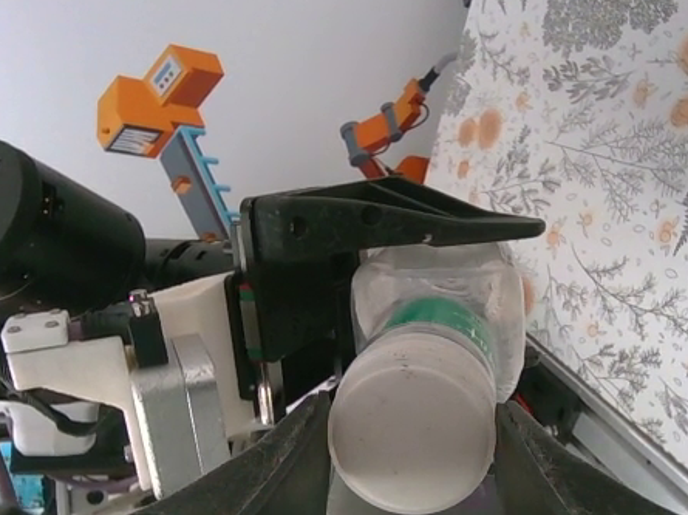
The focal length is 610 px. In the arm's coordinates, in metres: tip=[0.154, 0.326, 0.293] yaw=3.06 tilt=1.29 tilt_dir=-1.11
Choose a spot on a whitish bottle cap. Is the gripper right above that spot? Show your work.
Whitish bottle cap: at (407, 439)
Where the gripper would land: (414, 408)
Offset right in the picture ≈ 0.008 m
Offset up in the picture ≈ -0.007 m
Picture right, in the arm's axes = (cos(yaw), sin(yaw)) = (cos(3.06), sin(3.06)) = (-0.997, 0.082)
Picture up, in the arm's axes = (-sin(yaw), cos(yaw)) = (-0.082, -0.997)
Move = offset right × picture right + offset up × picture up = 0.008 × (-0.997, 0.082) + (-0.007) × (-0.082, -0.997) = (-0.007, 0.008) m
Target = tip + move = (0.154, 0.326) + (-0.007, 0.008) = (0.147, 0.334) m
Distance to move = √((-0.007)² + 0.008²) = 0.011 m
Lined up (within 0.02 m)? 0.011 < 0.02, so yes
